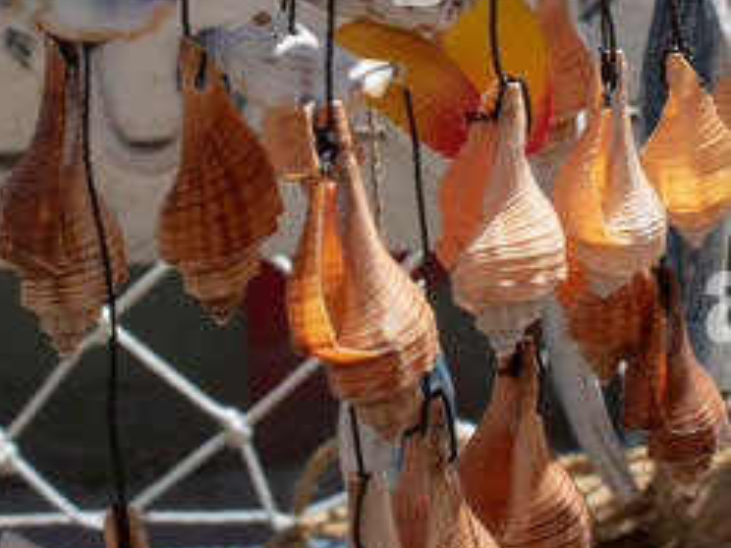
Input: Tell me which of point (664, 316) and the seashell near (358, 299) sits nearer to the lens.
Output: The seashell near (358, 299).
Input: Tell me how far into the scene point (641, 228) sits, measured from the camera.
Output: Approx. 72.7cm.
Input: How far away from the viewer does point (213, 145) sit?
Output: Approx. 71.0cm.
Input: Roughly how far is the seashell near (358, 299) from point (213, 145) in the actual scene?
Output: Approx. 6.8cm.
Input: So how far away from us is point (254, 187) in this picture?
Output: Approx. 71.0cm.
